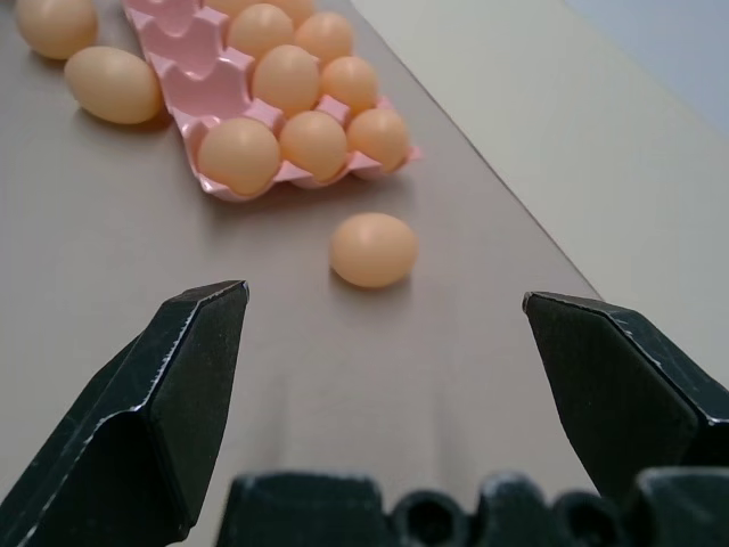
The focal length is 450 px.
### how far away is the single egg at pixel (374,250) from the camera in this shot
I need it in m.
0.224 metres

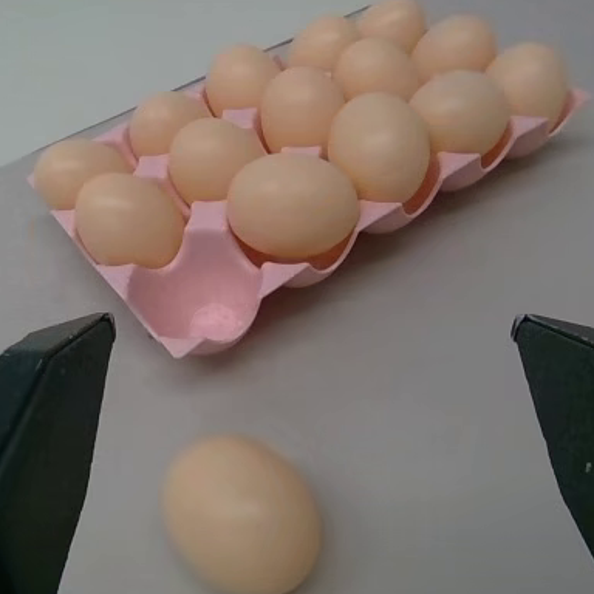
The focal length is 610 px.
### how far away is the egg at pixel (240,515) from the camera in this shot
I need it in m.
0.154 metres

